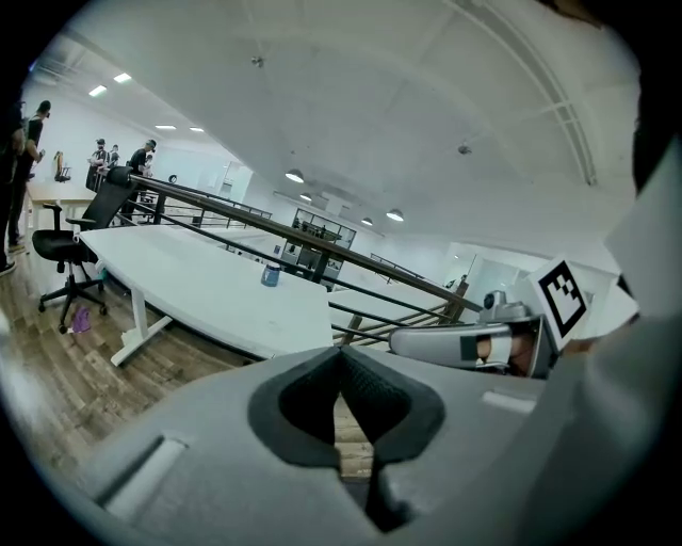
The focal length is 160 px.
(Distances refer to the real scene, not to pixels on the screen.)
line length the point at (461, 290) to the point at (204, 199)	173.4 in
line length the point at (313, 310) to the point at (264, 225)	27.0 in
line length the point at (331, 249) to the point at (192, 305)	33.0 in
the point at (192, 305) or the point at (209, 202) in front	the point at (192, 305)
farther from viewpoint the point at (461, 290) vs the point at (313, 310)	the point at (461, 290)
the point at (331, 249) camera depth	42.2 in
